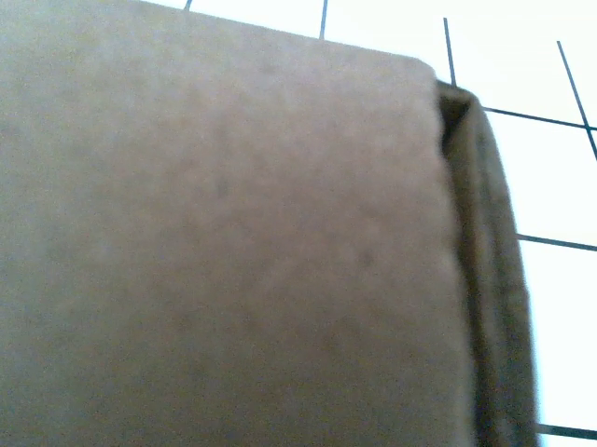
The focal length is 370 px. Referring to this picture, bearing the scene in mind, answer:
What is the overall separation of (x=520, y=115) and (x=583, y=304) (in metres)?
0.136

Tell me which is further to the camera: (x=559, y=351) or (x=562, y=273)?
(x=562, y=273)

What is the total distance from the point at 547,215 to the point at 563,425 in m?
0.117

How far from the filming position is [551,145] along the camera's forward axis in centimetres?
25.1

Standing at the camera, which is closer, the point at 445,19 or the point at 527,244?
the point at 527,244

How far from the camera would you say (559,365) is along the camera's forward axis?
184 mm

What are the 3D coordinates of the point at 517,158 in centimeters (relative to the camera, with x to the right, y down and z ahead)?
(14.5, -4.6, 24.2)

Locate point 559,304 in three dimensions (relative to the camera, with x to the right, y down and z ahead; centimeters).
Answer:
(14.2, 4.2, 19.9)

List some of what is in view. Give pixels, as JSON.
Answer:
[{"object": "box", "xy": [233, 233]}]

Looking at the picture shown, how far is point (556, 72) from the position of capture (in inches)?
11.33

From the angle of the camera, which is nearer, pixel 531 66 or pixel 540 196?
pixel 540 196

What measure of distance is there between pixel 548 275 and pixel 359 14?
23.0 cm

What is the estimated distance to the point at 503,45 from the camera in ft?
0.966

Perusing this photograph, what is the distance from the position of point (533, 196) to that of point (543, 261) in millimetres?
45

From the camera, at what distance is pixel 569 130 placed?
260mm

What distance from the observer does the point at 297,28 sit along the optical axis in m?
0.269

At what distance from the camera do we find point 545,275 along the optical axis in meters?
0.206

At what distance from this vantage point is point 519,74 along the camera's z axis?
0.922 ft
